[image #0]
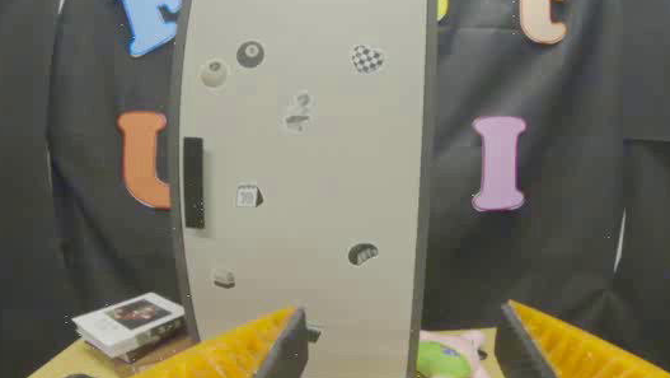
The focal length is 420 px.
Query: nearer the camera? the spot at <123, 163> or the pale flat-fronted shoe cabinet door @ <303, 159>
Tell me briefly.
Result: Going with the pale flat-fronted shoe cabinet door @ <303, 159>.
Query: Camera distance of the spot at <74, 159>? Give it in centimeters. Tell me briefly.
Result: Estimated at 107.4 centimeters.
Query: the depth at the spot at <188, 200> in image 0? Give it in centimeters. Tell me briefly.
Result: Around 55.7 centimeters.
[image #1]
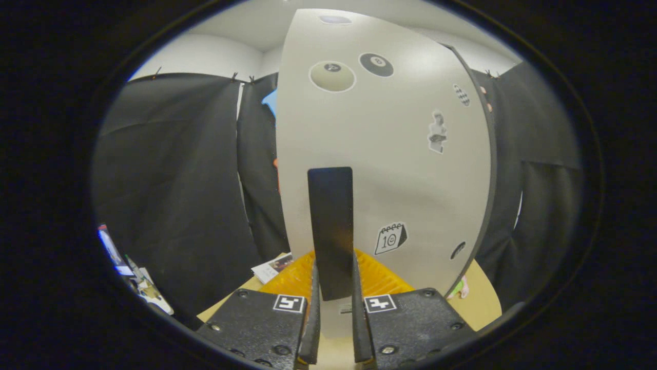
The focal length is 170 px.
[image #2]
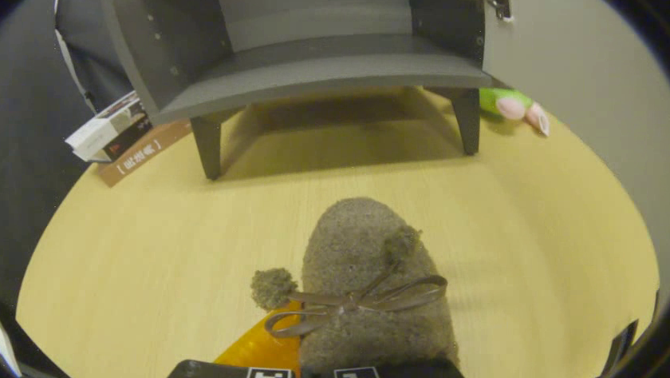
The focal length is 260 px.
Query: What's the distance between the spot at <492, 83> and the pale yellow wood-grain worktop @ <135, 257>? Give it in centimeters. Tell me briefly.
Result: roughly 44.4 centimeters
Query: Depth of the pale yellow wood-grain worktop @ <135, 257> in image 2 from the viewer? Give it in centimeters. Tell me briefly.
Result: Roughly 24.0 centimeters from the viewpoint.
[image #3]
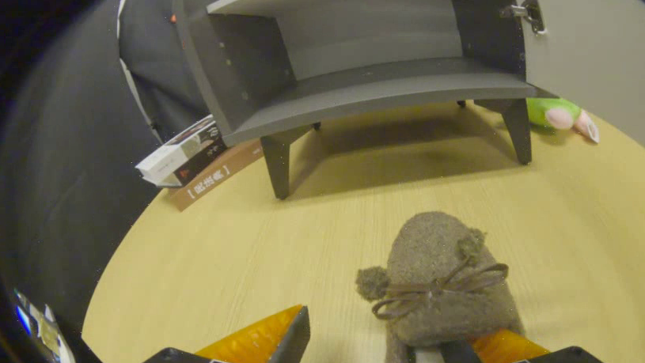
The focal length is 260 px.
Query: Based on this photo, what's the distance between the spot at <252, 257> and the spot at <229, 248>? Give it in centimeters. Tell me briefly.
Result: ~5.2 centimeters
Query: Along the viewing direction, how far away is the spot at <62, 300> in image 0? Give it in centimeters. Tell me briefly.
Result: Estimated at 107.5 centimeters.
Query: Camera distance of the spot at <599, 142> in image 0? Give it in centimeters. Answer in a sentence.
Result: The depth is 107.8 centimeters.
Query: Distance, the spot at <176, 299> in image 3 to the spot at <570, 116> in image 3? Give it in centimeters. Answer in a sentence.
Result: The distance is about 62.4 centimeters.
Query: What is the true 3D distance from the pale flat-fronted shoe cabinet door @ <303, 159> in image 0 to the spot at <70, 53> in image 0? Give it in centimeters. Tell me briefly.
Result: Close to 102.0 centimeters.
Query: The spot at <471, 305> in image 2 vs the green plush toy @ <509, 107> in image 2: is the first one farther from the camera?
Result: No.
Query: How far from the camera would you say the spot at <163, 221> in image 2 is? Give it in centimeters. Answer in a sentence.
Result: The spot at <163, 221> in image 2 sits about 28.6 centimeters away.
